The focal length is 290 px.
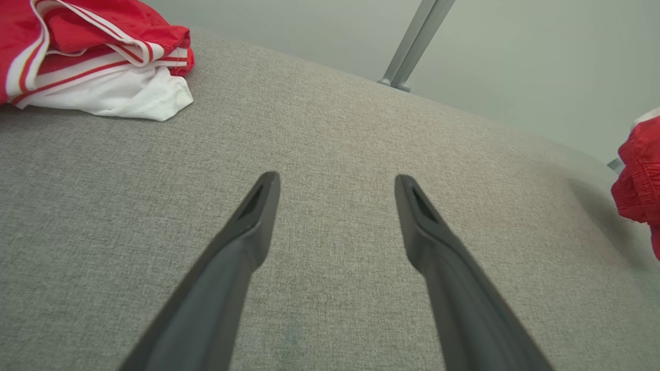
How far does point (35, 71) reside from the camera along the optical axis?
0.533ft

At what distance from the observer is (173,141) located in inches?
8.36

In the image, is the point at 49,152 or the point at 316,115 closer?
the point at 49,152

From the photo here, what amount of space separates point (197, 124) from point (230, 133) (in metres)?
0.027

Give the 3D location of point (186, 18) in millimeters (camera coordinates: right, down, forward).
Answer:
(-272, -316, 516)

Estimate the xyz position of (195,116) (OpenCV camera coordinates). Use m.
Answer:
(-0.112, -0.058, 0.234)

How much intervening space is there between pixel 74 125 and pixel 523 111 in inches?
38.31

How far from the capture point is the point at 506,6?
58.8cm

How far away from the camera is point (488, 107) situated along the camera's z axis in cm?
79.9

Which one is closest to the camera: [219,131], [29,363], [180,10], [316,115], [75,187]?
[29,363]

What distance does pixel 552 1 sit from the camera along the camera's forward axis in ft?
1.885

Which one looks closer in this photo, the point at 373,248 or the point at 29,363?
the point at 29,363

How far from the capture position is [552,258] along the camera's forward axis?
0.275 meters

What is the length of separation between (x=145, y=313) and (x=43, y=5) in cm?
21.3

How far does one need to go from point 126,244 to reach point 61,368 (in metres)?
0.062

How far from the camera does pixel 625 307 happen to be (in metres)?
0.269

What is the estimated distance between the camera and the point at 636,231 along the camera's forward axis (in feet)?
1.223

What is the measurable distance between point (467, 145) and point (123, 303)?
36.4 centimetres

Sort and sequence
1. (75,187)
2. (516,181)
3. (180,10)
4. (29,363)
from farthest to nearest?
(180,10) → (516,181) → (75,187) → (29,363)

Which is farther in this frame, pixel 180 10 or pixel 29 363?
pixel 180 10

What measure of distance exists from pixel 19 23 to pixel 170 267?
196 mm

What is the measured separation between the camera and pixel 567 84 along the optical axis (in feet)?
2.401

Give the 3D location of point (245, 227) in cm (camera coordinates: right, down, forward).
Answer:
(-2.4, 1.2, 8.3)
